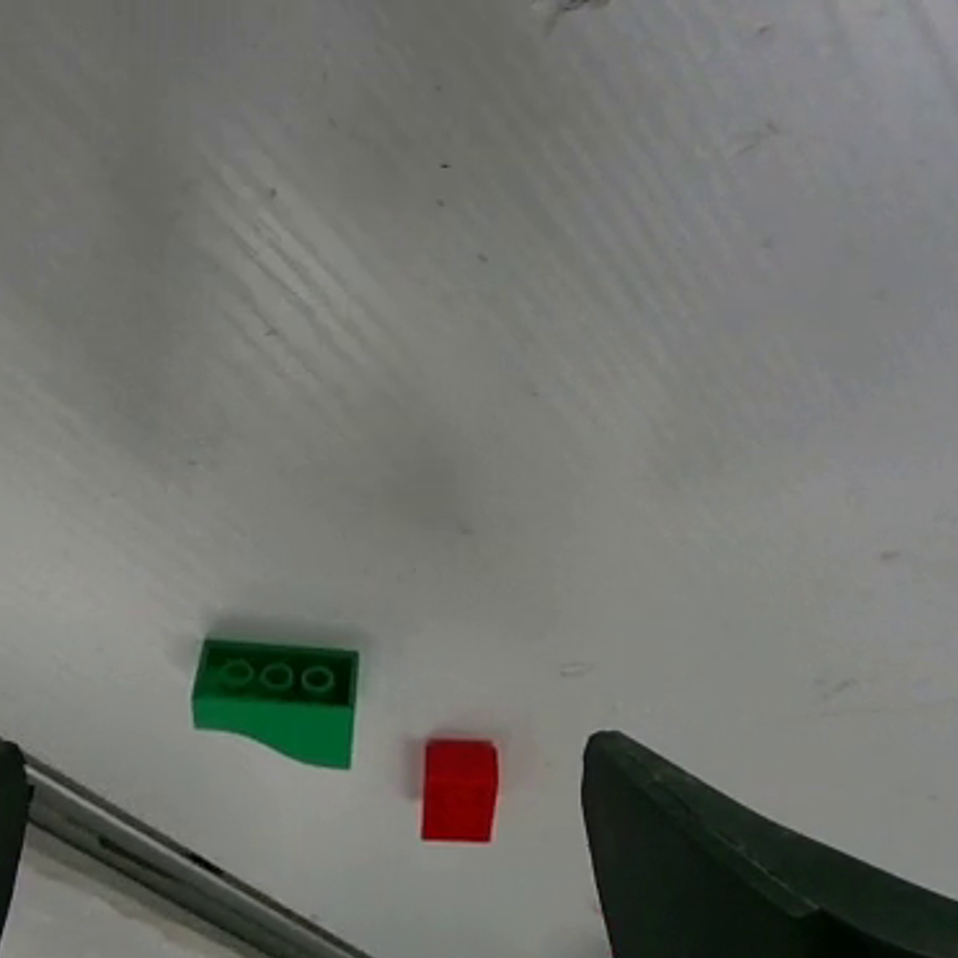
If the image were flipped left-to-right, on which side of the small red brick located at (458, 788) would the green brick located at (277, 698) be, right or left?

Right

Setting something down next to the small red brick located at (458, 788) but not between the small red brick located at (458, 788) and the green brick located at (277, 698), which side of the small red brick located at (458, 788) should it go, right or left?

Right

